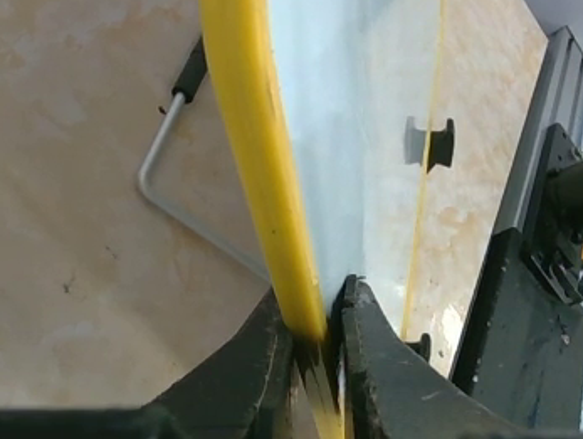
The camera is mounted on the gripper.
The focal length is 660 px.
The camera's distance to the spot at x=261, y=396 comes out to 8.5cm.
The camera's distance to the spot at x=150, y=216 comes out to 27.1cm.
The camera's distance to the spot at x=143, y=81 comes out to 29.2cm.
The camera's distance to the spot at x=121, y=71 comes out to 28.5cm.
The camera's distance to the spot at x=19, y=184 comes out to 23.6cm.
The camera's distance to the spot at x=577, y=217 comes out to 53.4cm.
